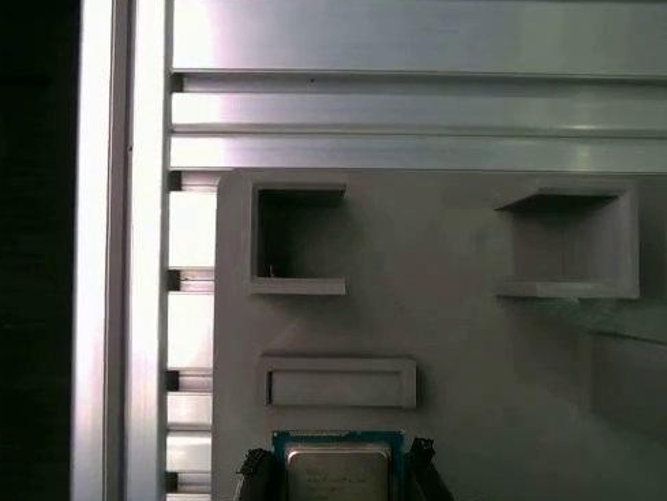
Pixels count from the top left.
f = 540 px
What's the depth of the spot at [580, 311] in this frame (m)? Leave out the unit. 0.216
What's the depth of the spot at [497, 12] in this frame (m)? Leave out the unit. 0.227
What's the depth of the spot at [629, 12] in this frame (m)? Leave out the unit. 0.230
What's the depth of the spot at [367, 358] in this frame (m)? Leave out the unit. 0.206
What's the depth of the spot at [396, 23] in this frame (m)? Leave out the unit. 0.225
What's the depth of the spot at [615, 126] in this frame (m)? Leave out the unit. 0.228
